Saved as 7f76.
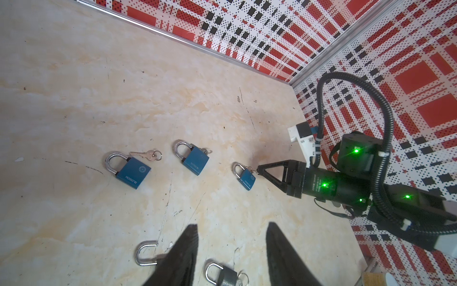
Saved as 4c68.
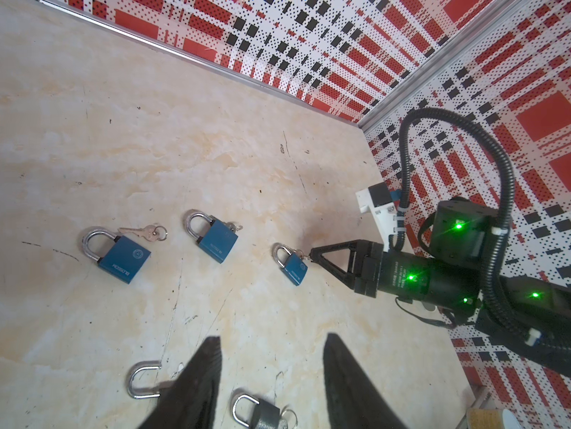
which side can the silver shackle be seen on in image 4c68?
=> left
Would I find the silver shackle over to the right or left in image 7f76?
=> left
